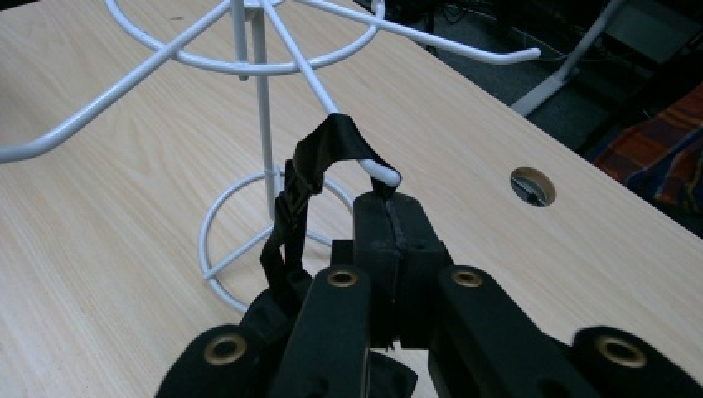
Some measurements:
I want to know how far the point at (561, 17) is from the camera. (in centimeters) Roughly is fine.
That's 164 centimeters.

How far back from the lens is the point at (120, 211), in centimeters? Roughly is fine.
Its depth is about 29 centimeters.

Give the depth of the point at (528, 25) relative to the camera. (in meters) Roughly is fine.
Approximately 1.68 meters.

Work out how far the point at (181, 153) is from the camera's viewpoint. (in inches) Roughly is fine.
I'd estimate 13 inches.

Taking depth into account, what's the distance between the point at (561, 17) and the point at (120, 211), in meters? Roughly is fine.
That's roughly 1.97 meters.

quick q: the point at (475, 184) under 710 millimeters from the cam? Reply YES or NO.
YES

